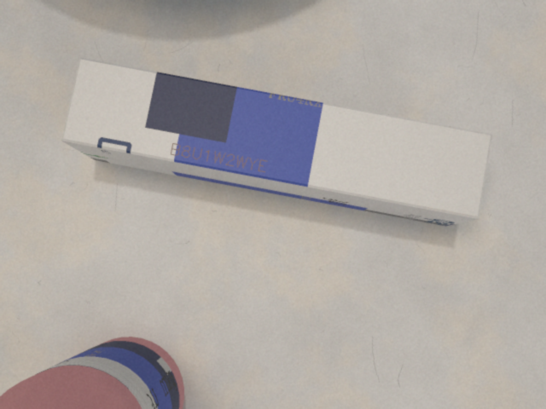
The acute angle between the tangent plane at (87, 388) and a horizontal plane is 68°.
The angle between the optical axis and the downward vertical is 5°.
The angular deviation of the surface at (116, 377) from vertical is 1°.
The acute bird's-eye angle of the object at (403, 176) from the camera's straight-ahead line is 81°.
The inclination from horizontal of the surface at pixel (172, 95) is 0°.
